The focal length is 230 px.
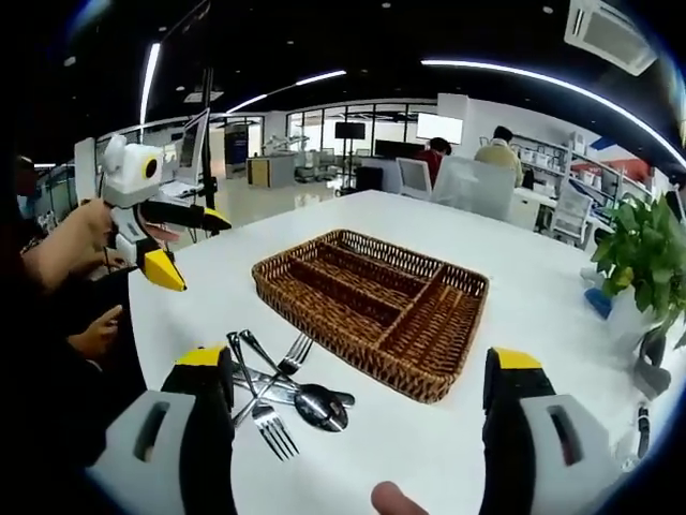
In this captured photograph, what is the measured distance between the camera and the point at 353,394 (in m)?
0.22

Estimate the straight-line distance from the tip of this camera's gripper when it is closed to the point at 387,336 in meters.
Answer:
0.14

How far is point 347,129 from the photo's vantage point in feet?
12.56

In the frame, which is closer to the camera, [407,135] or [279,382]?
[279,382]

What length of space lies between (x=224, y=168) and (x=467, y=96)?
625.5 cm

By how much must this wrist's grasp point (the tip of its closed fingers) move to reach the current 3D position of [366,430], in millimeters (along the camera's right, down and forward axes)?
(0, 131, 49)

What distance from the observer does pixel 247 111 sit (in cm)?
493.1

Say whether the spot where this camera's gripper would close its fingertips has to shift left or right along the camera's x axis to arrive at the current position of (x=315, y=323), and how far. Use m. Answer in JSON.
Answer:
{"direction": "left", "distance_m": 0.062}

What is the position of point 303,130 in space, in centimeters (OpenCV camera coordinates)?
(-139.0, -323.9, 546.5)

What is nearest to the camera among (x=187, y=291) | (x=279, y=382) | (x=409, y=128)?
(x=279, y=382)

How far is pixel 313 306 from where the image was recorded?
35.3 cm

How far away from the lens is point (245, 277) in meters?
0.42

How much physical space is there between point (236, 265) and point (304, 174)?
5037 mm

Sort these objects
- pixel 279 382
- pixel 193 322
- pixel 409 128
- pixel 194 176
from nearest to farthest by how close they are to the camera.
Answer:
pixel 279 382
pixel 193 322
pixel 194 176
pixel 409 128

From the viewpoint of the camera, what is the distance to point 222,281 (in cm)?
40.1

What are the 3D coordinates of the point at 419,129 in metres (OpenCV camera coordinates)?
(0.846, -1.569, 2.585)

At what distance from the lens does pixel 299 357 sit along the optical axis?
265 millimetres

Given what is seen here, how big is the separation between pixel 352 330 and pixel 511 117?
5204 mm

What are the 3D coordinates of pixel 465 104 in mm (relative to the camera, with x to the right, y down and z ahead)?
(2432, -3175, 3791)

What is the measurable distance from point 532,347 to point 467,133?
196.97 inches

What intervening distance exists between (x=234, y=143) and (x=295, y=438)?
646.0cm

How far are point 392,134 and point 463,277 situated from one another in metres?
5.46

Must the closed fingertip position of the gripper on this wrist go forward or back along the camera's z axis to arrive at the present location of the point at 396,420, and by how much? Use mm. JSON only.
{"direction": "forward", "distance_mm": 62}

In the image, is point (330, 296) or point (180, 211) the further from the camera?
point (330, 296)

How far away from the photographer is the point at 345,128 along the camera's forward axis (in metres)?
3.81

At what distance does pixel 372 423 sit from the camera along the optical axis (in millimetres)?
186

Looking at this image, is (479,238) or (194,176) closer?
(194,176)
